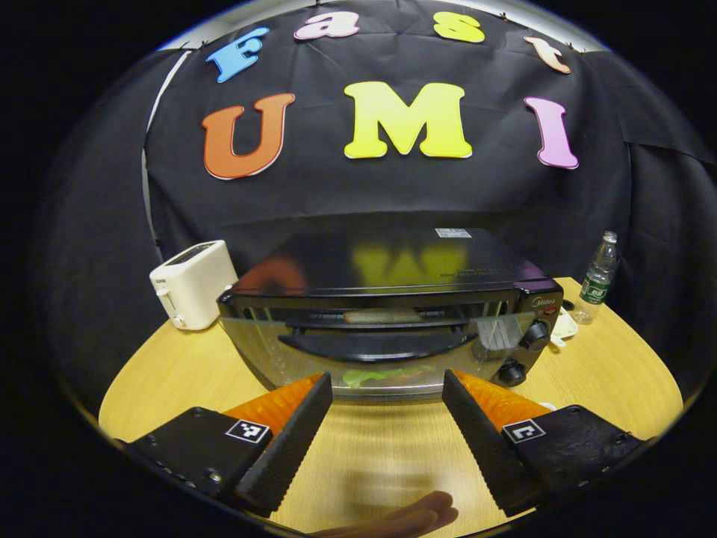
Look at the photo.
**Question:** Could you tell me how far apart the oven at pixel <394, 314> and the spot at <483, 264> really are in centimeters? Just the number.
**Answer:** 11.1

**Question:** If you measured from the camera, would the spot at <481, 424> or the oven at pixel <394, 314> be closer?
**Answer:** spot at <481, 424>

**Question:** Compare the depth of the spot at <483, 264> and the spot at <330, 121>; which is closer to the camera?
**Answer:** spot at <483, 264>

**Question:** Camera-to-spot at <540, 134> range in centimeters? Just the number.
**Answer:** 42.7

**Question:** Give the depth of the spot at <482, 209> relative to the camera. Report lengths in centimeters. Just the number.
**Answer:** 55.5

**Question:** What's the depth of the spot at <248, 117> in this frame in centimeters? Just the number.
**Answer:** 50.4

